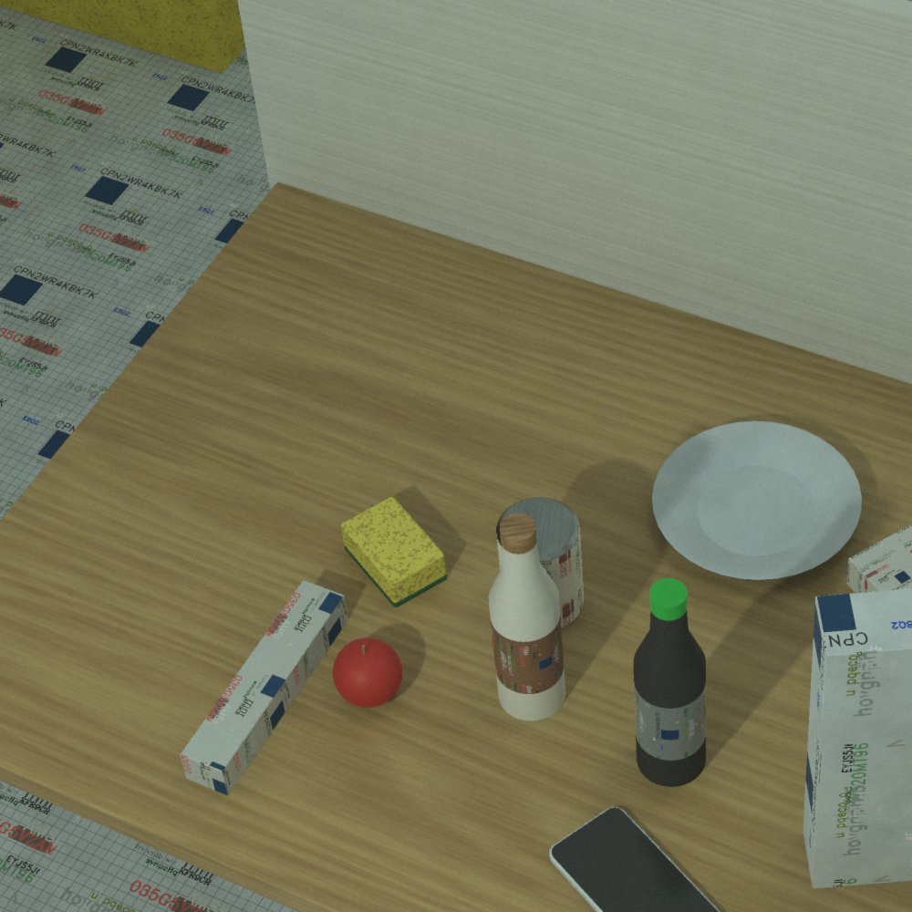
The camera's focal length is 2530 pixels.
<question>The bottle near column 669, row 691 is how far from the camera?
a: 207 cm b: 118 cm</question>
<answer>a</answer>
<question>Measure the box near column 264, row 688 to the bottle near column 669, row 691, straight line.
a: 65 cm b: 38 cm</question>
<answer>b</answer>
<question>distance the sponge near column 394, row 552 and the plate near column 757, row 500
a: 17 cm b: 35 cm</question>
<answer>b</answer>
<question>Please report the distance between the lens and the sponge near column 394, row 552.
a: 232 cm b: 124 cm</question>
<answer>a</answer>
